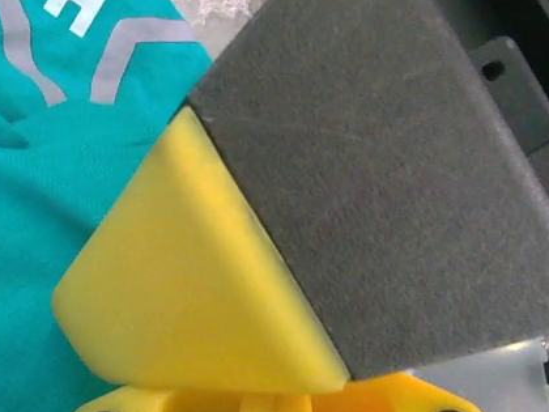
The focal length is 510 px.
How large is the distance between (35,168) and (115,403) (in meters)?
0.120

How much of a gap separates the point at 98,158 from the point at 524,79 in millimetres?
155

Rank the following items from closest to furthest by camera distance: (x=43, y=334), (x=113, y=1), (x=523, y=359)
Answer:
(x=43, y=334) < (x=113, y=1) < (x=523, y=359)

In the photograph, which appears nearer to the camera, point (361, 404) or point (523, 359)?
point (361, 404)

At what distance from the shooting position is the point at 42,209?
0.539ft

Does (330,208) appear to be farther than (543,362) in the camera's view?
No

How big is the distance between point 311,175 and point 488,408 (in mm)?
499

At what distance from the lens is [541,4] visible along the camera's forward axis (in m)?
0.068

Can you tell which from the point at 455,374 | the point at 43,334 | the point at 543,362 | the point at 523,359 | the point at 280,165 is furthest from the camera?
the point at 543,362

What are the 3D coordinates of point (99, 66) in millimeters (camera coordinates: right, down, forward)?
(-74, -59, 212)

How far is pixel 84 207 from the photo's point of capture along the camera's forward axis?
174 millimetres

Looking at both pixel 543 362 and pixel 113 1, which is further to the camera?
pixel 543 362

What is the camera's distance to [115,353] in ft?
0.233

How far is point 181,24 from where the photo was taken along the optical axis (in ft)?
0.800

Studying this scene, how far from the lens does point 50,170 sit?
16.9 cm

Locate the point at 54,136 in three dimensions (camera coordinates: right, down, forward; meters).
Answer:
(-0.078, -0.024, 0.178)

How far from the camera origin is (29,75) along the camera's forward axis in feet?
0.598

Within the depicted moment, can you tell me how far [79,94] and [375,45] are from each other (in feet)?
0.560

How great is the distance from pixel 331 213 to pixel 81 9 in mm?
193

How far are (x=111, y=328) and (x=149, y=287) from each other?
0.011 meters

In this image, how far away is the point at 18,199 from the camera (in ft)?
0.524

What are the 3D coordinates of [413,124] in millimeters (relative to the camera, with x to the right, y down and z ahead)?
(15, -9, 56)

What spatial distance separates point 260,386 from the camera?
0.209ft
